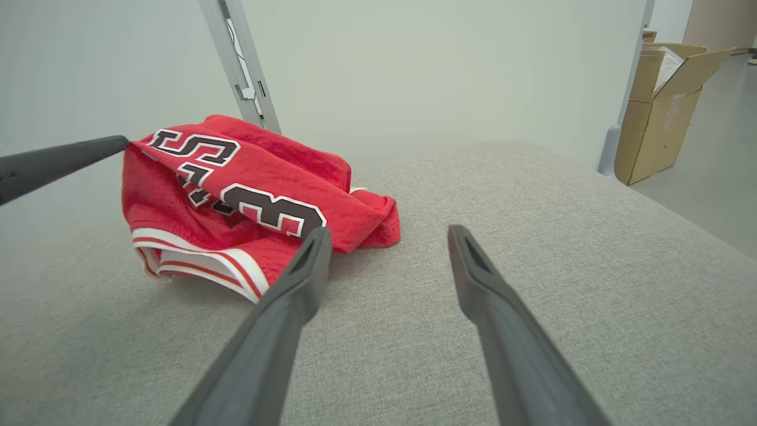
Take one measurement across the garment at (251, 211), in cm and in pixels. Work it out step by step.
True size: about 23.0 cm
Edge pixels: (123, 180), (388, 245)
Apparent size = sqrt((388 - 123)^2 + (245 - 180)^2) = 273 px
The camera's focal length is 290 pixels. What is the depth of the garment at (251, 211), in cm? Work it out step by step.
Depth = focal length * true size / apparent size = 290 * 23.0 / 273 = 24.4 cm
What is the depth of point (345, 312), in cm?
23.6
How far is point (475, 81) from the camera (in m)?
0.733
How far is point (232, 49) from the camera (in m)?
0.632
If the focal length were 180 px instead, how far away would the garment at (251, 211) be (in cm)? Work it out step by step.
Depth = focal length * true size / apparent size = 180 * 23.0 / 273 = 15.2 cm
